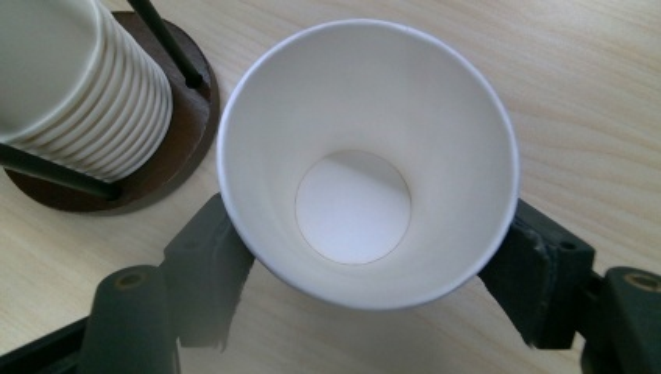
I'd like the distance from the camera to the cup at (354, 117). Its depth is about 104 millimetres.
Guess how far point (351, 97) is from the lens. Roughly 94 millimetres.
Guess how far point (58, 278) is from the lens. That's 156 millimetres.
For this photo, is point (286, 268) or point (89, 165) closer to the camera? Point (286, 268) is the nearer one.
When you look at this photo, can you tell me which of the two, point (198, 259) or point (496, 357), is positioned farther away from the camera that took it? It's point (496, 357).
How much distance lies between point (484, 342) and the cup at (354, 117), point to point? It comes to 112 millimetres.
